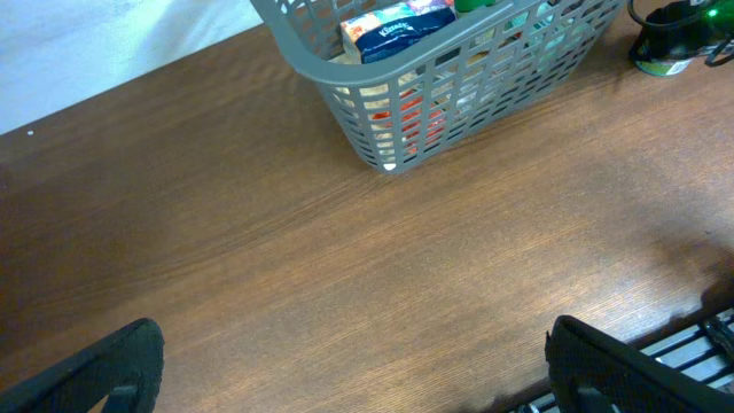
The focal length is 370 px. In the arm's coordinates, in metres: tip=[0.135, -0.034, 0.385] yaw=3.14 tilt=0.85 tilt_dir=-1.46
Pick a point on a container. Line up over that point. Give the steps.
Container: at (414, 101)
Where the gripper would land: (408, 356)
Offset right in the image ≈ 0.021 m
Offset up in the image ≈ 0.242 m
Image right, in the arm's axes = (cos(yaw), sin(yaw)) = (cos(3.14), sin(3.14)) = (-1.000, 0.002)
Image up, in the arm's axes = (-sin(yaw), cos(yaw)) = (-0.002, -1.000)
Move = offset right * image right + offset up * image up = 0.021 * (-1.000, 0.002) + 0.242 * (-0.002, -1.000) = (-0.021, -0.242) m
Goal = tip + move = (0.135, -0.034) + (-0.021, -0.242) = (0.114, -0.276) m
Distance to move = sqrt((-0.021)^2 + (-0.242)^2) = 0.243 m
Already lined up (within 0.02 m)? 0.243 >= 0.02, so no
